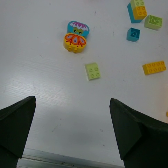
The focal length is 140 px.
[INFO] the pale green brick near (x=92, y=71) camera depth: 38.4 cm.
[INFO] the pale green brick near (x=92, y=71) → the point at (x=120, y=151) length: 28.5 cm.
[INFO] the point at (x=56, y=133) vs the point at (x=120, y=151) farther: The point at (x=56, y=133).
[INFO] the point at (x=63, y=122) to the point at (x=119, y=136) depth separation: 25.0 cm.
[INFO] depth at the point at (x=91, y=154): 36.8 cm.
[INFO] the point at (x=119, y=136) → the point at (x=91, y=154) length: 29.1 cm.
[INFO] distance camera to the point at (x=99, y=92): 39.8 cm.
